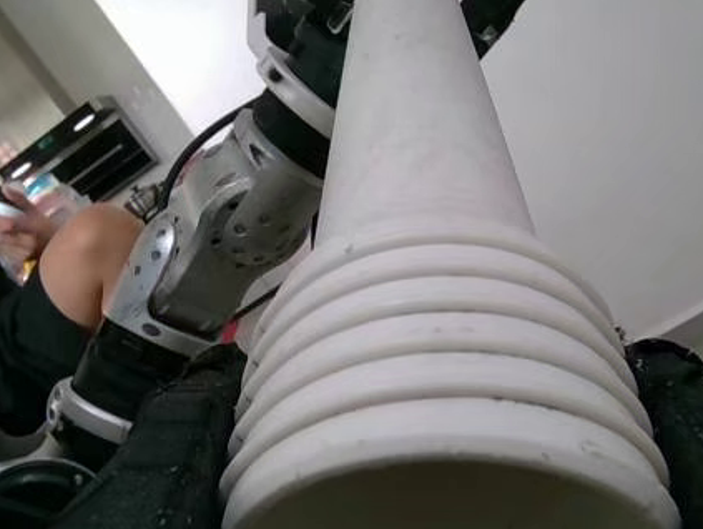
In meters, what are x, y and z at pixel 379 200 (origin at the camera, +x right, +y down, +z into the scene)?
(0.004, -0.008, 0.087)

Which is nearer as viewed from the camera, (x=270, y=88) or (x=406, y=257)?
(x=406, y=257)

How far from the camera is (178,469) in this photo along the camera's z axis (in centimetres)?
6.9

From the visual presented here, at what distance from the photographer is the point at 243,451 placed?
0.068 m

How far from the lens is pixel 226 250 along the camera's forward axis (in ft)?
0.960

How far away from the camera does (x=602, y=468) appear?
0.057 metres

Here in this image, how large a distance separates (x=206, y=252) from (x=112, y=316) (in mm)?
64

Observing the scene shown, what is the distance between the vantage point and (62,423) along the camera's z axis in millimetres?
325

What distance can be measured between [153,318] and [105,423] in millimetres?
56

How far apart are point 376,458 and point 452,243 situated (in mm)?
26

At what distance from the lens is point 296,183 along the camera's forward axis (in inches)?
10.85

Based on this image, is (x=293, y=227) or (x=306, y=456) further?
(x=293, y=227)

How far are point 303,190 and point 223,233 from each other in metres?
0.039

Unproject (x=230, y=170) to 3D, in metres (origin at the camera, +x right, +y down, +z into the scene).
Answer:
(-0.049, -0.037, 0.278)

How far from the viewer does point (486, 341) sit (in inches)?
2.43

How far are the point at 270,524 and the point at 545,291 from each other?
3.8 cm

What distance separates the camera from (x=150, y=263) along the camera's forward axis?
0.306 meters

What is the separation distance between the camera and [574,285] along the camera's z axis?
0.075 m

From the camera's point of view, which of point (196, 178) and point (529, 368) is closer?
point (529, 368)

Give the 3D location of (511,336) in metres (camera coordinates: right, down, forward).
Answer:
(0.015, 0.007, 0.063)
